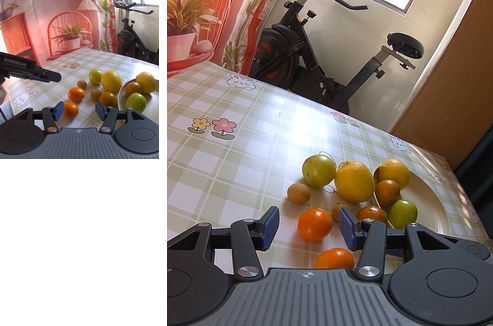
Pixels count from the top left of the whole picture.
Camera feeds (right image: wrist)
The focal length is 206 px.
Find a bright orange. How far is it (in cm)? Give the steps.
Position in the image: (315, 224)
Opposite edges: (311, 242), (318, 208)
Size in the image = sqrt((318 - 311)^2 + (242 - 208)^2) = 35 px
Real size ≈ 3.9 cm
Depth = focal length * real size / size in the image = 206 * 3.9 / 35 = 23.0 cm
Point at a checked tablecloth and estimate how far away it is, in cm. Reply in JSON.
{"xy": [203, 170], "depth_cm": 23.8}
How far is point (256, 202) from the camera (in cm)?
24.0
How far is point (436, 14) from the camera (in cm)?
82.6
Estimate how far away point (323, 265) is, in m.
0.19
